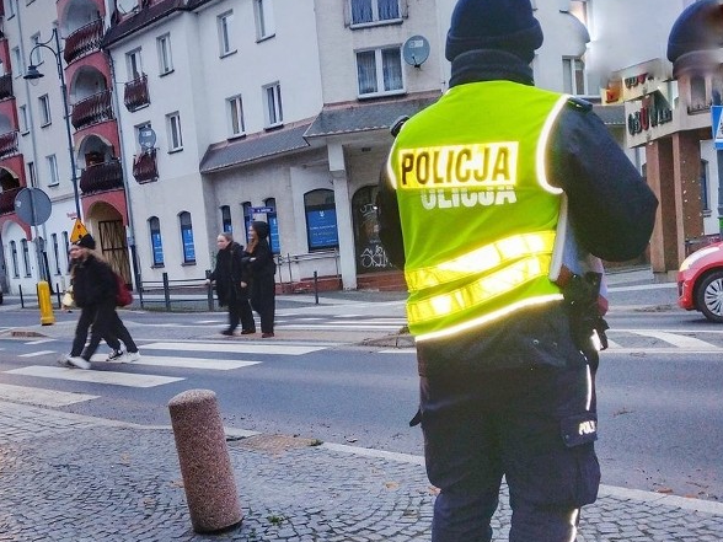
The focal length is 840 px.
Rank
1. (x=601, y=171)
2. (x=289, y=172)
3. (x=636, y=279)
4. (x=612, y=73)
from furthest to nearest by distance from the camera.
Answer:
1. (x=289, y=172)
2. (x=636, y=279)
3. (x=612, y=73)
4. (x=601, y=171)

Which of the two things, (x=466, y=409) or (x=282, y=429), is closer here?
(x=466, y=409)

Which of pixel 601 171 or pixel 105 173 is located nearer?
pixel 601 171

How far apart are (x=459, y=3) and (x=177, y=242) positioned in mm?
30196

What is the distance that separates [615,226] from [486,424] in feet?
2.24

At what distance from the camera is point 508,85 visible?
2.50 metres

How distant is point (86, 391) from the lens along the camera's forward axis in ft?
33.1

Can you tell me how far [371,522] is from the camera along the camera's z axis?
4.25 m

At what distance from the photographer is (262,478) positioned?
5312mm

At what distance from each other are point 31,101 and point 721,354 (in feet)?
130

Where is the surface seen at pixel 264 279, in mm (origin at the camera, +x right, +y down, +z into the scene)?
(-1679, 150, 14489)

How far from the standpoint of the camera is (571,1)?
25.4 meters

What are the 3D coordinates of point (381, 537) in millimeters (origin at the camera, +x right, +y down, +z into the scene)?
(96, 1282, 4042)

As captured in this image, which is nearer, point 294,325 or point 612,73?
point 612,73

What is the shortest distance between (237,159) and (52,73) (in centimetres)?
1707

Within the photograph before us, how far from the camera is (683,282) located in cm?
1200

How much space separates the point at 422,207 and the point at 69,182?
130 ft

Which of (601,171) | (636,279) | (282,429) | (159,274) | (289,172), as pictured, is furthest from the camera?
(159,274)

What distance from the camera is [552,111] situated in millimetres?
2383

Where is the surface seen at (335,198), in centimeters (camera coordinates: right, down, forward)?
(-84, -226, 2622)

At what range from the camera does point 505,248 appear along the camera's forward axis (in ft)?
8.06

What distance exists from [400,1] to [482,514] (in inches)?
959

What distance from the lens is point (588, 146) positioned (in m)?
2.36
